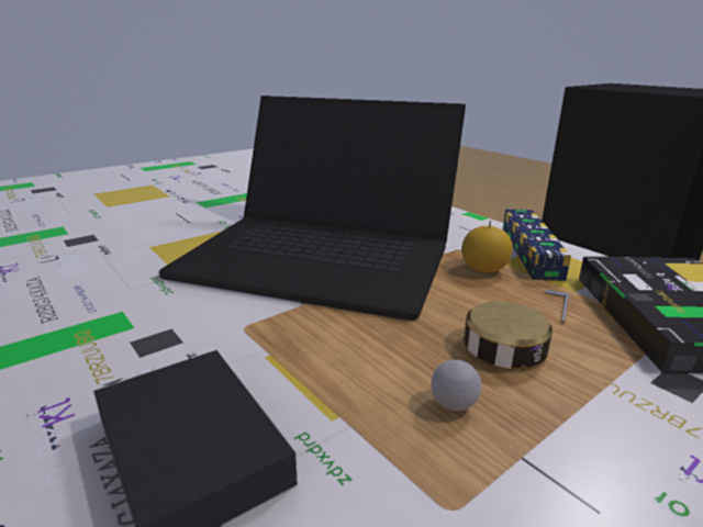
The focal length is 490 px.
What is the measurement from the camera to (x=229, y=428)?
357 millimetres

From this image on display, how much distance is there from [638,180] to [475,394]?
150.2 cm

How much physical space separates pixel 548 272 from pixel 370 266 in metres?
0.239

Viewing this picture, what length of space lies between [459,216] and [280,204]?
330 millimetres

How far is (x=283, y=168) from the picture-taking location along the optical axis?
838 millimetres

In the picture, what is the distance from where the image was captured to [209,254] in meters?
0.705

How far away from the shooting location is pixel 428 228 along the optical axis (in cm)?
76.5

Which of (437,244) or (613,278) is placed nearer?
(613,278)

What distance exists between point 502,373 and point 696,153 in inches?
54.46

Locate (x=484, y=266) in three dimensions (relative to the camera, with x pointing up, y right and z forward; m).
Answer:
(-0.004, 0.179, 0.655)

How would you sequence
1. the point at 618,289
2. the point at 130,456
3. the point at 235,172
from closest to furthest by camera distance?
the point at 130,456 < the point at 618,289 < the point at 235,172

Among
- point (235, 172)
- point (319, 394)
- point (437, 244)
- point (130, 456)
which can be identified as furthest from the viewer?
point (235, 172)

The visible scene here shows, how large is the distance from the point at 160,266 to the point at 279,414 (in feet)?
1.211

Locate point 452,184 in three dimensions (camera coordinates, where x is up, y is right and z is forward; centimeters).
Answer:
(12.2, 15.7, 75.9)

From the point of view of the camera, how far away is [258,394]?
442 mm

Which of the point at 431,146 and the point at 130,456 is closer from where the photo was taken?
the point at 130,456

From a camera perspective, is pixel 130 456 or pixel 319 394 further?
pixel 319 394

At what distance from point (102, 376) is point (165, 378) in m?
0.098

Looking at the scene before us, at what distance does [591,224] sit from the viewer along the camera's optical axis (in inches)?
69.08

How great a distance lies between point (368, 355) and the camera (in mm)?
499

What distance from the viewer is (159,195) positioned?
1015 millimetres

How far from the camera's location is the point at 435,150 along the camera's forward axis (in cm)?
76.8

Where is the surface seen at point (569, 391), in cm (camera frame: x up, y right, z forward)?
(-11.8, 20.1, 44.9)
